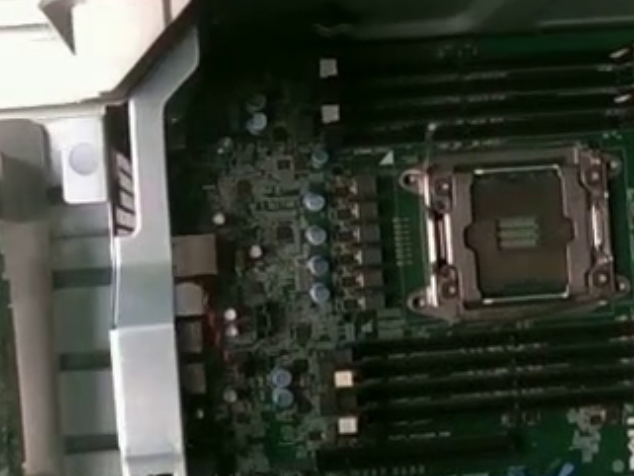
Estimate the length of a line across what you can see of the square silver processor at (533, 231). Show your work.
Actual size ≈ 8.4 cm
Endpoints: (425, 239), (608, 227)
Size in pixels = sqrt((608 - 425)^2 + (239 - 227)^2) = 183 px
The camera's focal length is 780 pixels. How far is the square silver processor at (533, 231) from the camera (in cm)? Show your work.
Depth = focal length * actual size / size in pixels = 780 * 8.4 / 183 = 35.8 cm
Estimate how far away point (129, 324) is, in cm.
20.4
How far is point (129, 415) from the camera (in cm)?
20.3
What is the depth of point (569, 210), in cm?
35.1
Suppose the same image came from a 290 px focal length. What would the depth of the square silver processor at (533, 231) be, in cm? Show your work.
Depth = focal length * actual size / size in pixels = 290 * 8.4 / 183 = 13.3 cm
